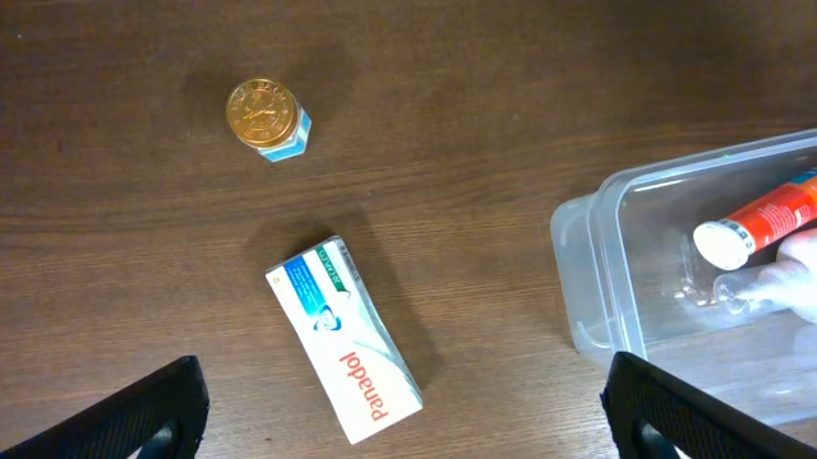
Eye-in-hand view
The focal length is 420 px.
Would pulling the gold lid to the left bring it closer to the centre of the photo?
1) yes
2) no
2
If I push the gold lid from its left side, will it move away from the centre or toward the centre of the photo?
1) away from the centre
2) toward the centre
2
